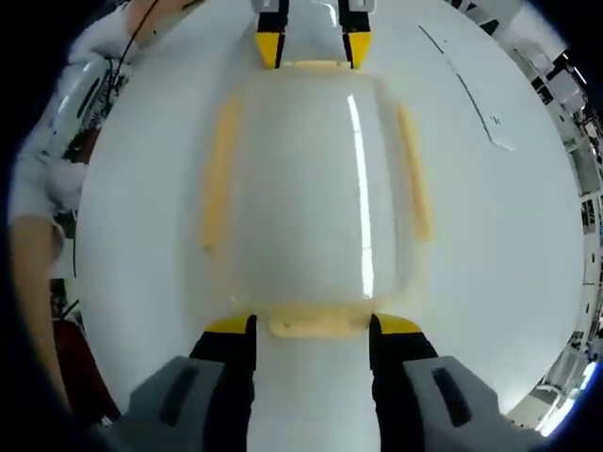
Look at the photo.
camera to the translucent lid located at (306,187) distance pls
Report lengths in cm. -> 13.6 centimeters
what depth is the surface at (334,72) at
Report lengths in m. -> 0.153 meters
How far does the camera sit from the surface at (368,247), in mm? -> 131 millimeters
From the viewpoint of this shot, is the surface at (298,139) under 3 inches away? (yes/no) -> no
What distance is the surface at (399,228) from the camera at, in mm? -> 133 millimeters
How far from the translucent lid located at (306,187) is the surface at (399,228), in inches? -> 2.8 inches
